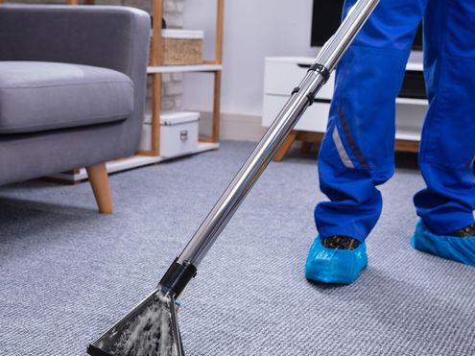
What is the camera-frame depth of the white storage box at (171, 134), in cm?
269.5
